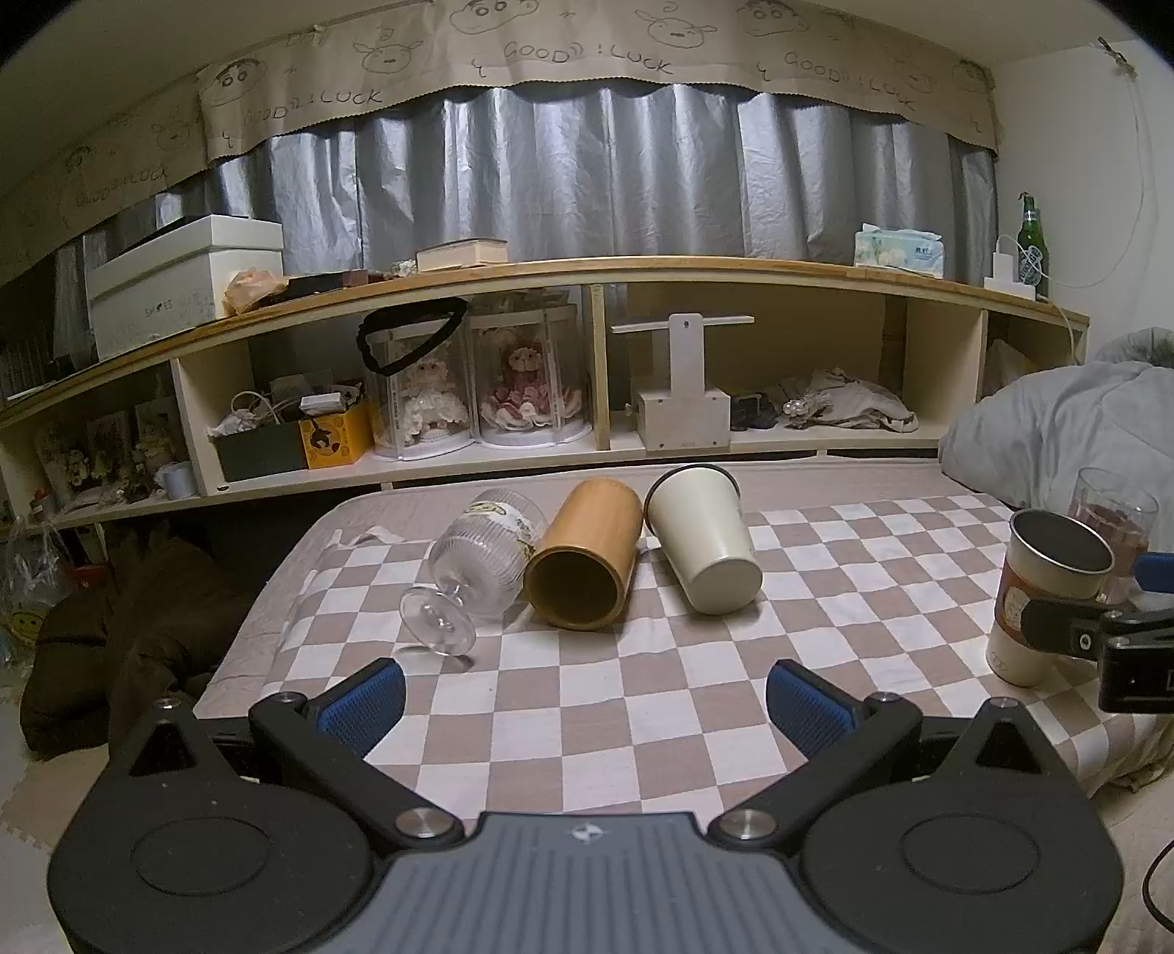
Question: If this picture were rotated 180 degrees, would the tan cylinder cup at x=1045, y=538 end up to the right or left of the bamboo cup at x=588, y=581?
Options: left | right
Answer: left

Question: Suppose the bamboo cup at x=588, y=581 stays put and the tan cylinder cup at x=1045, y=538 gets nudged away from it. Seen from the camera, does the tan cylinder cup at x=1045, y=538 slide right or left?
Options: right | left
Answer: right

